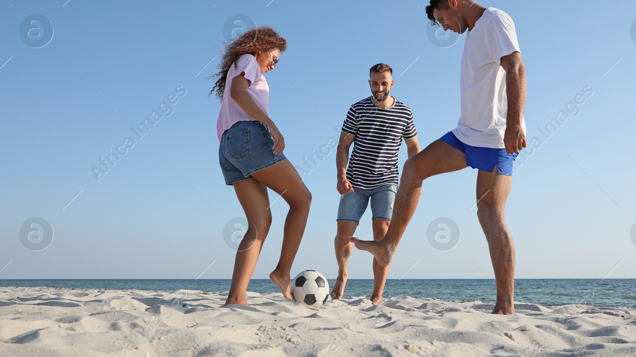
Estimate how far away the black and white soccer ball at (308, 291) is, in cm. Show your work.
Edge pixels: (311, 269), (311, 307)
Real size ≈ 29.5 cm
Size in pixels = 307 − 269 = 38 px
Focal length ≈ 480 px
Depth = focal length × real size ÷ size in pixels = 480 × 29.5 ÷ 38 = 372.6 cm
